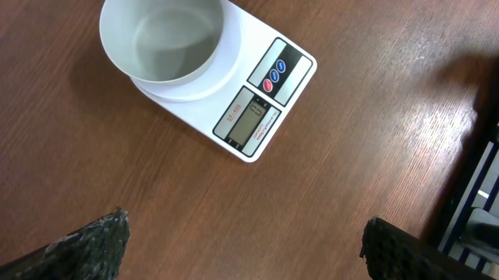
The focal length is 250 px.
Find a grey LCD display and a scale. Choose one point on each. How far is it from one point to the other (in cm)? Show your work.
Grey LCD display: at (255, 112), depth ≈ 29.9 cm
Scale: at (235, 103), depth ≈ 29.6 cm
Gap in the image plane ≈ 2.6 cm
Depth gap = 29.9 - 29.6 = 0.3 cm
Straight-line distance = √(gap in the image plane² + depth gap²) = √(2.6² + 0.3²) = 2.6 cm
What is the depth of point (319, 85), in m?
0.322
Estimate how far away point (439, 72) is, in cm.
32.5
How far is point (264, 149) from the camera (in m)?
0.313
